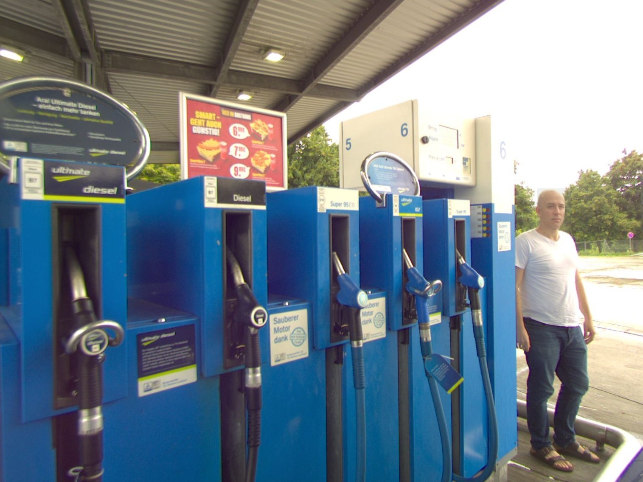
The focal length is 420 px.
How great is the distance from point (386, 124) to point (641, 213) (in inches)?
2420

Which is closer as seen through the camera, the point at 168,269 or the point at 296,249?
the point at 296,249

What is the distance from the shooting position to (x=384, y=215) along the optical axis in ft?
5.40

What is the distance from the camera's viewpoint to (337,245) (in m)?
1.87

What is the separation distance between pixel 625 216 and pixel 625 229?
2.32m

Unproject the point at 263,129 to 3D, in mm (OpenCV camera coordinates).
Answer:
(-205, -379, 1484)

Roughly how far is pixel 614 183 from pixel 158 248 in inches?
2345

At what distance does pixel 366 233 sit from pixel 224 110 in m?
0.73

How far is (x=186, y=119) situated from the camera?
4.69ft

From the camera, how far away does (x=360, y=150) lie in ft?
7.06

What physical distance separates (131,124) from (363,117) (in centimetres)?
141

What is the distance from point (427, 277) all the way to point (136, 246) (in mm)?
14448

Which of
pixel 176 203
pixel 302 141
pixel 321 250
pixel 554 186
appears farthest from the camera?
pixel 176 203

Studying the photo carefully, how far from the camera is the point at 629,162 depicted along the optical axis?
50756mm

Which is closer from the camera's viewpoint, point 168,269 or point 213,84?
point 213,84

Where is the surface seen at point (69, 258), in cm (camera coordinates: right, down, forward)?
(-86, 6, 143)

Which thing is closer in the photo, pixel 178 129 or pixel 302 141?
pixel 178 129

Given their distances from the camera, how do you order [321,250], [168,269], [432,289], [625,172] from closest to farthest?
[321,250] < [168,269] < [432,289] < [625,172]

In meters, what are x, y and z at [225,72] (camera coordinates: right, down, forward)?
(-0.34, -0.57, 1.48)

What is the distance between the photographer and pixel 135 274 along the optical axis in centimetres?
226

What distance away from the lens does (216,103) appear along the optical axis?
1515 millimetres

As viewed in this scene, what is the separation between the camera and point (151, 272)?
2.33m

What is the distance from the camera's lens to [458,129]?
2.07 m
